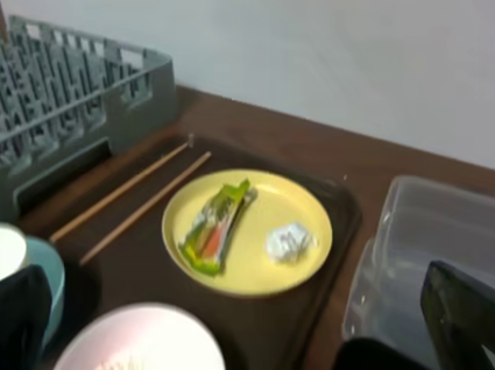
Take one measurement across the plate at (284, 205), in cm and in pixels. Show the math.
Real span ≈ 18.2 cm
Edges: (163, 233), (331, 233)
Span in pixels = 331 − 163 = 168 px
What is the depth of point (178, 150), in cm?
55.9
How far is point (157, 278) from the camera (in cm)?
37.6
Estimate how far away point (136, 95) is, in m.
0.571
